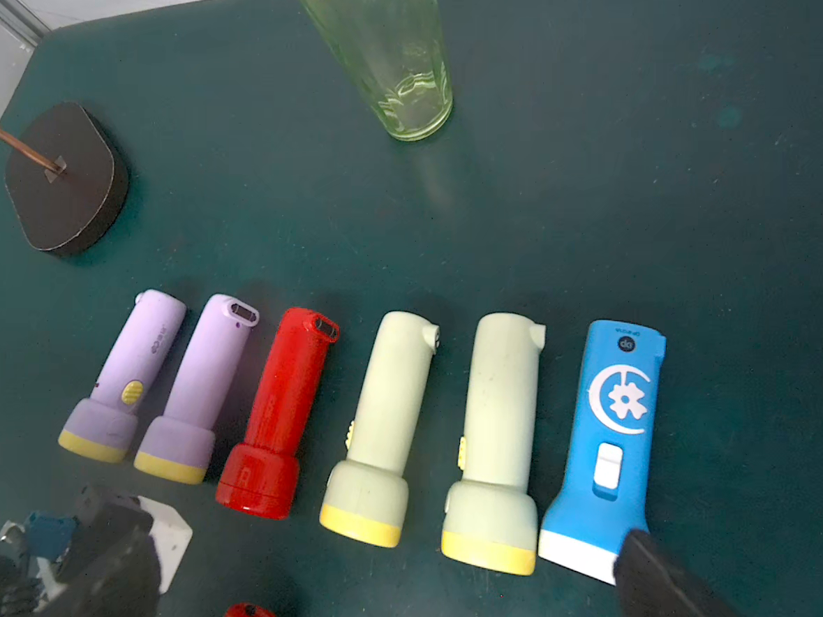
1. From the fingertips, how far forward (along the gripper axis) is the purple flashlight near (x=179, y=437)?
Approx. 17.3 cm.
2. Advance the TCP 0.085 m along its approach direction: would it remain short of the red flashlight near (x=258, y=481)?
Yes.
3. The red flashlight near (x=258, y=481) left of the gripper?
Yes.
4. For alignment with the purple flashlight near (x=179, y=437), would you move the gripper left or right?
Left.
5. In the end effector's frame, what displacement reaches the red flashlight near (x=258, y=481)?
Left: 7.3 cm, down: 13.4 cm, forward: 14.4 cm.
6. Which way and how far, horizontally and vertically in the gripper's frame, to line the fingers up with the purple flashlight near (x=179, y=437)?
Left: 13.2 cm, down: 12.9 cm.
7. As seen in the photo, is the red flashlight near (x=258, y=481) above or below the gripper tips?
Above.
